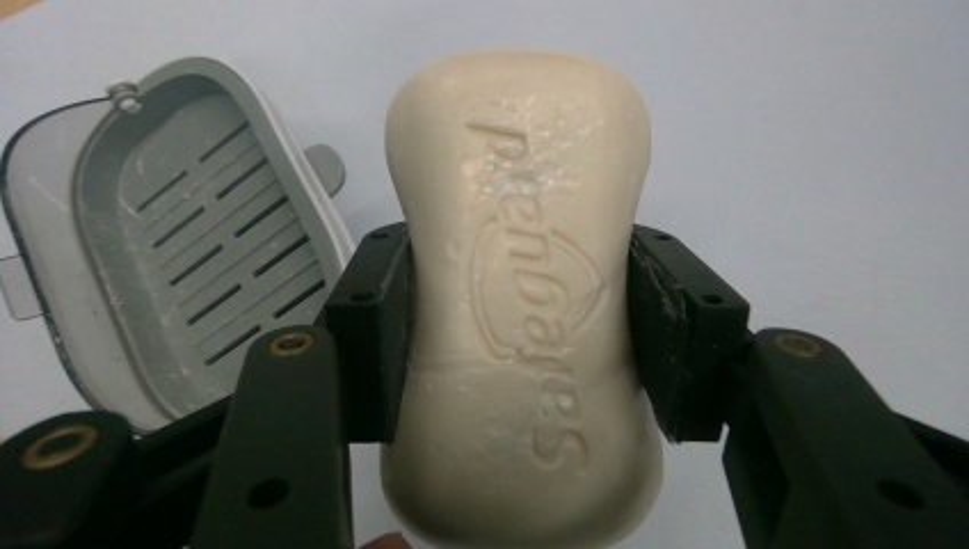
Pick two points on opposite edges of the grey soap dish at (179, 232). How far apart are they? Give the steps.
Real size ≈ 8.4 cm
Opposite edges: (51, 326), (279, 129)
Size in pixels = √((279 - 51)² + (326 - 129)²) = 301 px
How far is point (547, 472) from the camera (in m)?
0.073
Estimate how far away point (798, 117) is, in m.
0.217
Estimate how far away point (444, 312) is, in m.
0.078
